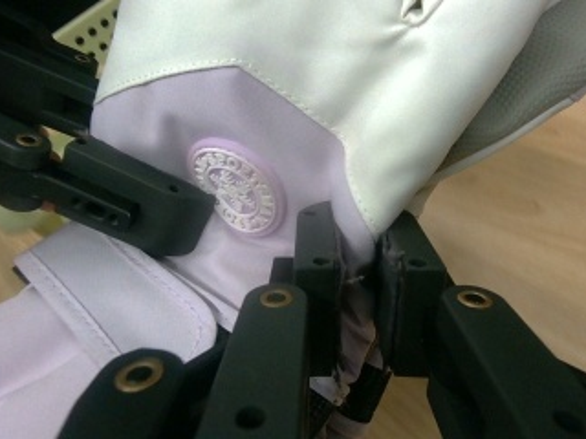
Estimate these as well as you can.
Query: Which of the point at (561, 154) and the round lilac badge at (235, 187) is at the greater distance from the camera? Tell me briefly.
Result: It's the point at (561, 154).
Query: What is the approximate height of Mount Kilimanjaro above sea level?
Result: About 5,895 metres
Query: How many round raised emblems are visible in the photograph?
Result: One emblem
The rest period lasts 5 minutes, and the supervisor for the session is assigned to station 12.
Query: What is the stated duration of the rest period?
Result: The rest period lasts 5 minutes.
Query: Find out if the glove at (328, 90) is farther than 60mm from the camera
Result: yes
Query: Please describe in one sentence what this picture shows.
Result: Black mechanical grippers are positioned around a white and lilac item that resembles a glove, above a light wooden surface.
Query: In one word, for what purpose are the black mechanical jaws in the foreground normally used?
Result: Gripping
